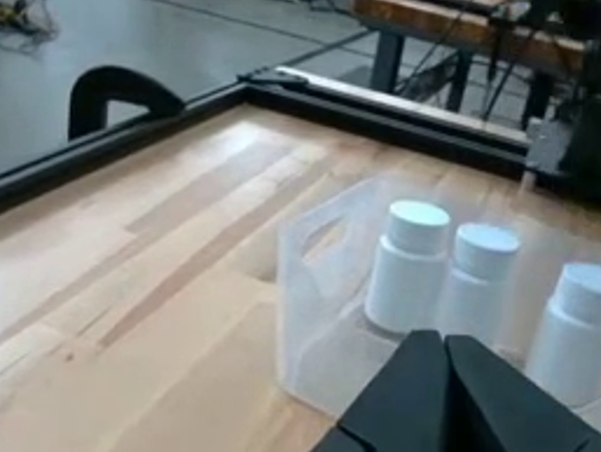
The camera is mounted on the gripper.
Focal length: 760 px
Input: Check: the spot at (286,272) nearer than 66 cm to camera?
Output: yes
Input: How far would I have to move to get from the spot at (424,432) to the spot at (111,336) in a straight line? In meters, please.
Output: 0.366 m
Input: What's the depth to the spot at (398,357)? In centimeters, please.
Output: 9.6 cm
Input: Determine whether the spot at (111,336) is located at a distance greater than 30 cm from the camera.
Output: yes
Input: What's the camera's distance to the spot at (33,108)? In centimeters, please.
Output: 323.9 cm
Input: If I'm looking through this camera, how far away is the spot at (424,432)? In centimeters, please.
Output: 7.3 cm
